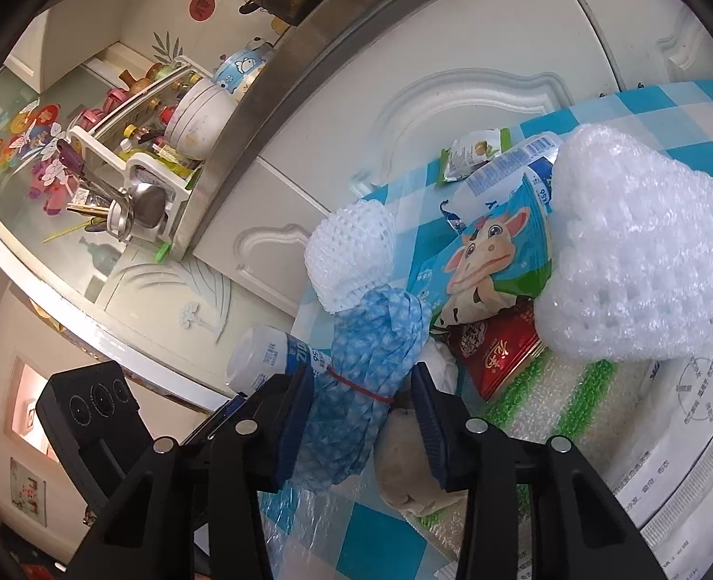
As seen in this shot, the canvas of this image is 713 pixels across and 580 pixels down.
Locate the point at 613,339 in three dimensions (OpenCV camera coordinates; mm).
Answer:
(68, 13, 54)

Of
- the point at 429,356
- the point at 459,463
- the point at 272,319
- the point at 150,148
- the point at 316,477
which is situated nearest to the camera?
the point at 459,463

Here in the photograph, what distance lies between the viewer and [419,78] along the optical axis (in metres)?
0.221

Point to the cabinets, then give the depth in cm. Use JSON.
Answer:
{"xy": [458, 81], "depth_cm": 21.2}

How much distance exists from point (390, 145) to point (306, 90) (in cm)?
11.3

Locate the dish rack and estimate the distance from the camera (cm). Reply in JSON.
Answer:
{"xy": [143, 174], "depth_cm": 41.5}

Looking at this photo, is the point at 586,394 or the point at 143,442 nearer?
the point at 586,394

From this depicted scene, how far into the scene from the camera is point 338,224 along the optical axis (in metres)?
0.235

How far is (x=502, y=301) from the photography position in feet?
0.344

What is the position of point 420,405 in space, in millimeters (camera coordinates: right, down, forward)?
(22, 41, 95)

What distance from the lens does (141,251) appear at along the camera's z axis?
60.9cm

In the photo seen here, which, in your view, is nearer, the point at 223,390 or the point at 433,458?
the point at 433,458

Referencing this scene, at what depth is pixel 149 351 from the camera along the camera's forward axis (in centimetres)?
57.9

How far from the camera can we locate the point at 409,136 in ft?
0.926

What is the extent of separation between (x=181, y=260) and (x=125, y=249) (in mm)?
174

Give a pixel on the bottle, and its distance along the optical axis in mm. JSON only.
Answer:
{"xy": [265, 358], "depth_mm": 128}

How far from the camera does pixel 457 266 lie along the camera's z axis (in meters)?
0.155

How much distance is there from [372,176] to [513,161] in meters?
0.222

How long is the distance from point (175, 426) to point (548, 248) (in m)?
2.841

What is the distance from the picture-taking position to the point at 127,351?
517 millimetres
